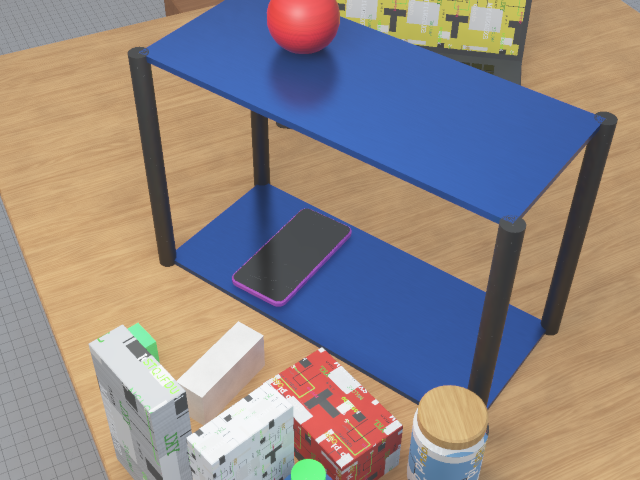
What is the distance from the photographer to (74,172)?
127.5 cm

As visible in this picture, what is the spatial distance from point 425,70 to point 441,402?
326 millimetres

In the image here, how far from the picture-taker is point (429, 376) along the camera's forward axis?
1.02m

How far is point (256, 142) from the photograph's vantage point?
1.20m

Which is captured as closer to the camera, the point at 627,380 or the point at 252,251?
the point at 627,380

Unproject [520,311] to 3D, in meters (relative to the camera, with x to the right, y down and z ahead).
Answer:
(0.234, 0.083, 1.087)

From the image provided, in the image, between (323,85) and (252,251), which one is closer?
(323,85)

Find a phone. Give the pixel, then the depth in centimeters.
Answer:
(291,257), 113.7 centimeters

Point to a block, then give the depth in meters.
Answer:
[223, 372], 0.962 meters

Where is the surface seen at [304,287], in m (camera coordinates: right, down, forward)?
(-0.019, 0.057, 1.111)

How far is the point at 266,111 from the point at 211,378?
0.28m

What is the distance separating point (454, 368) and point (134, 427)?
37.0 centimetres

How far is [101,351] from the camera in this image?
2.668ft

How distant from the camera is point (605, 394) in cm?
100.9

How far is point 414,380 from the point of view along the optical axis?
1.01m

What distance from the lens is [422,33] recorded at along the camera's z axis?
1472 millimetres

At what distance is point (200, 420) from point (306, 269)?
0.787 feet

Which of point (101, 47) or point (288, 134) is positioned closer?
point (288, 134)

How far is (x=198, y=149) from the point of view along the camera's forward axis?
131.5 cm
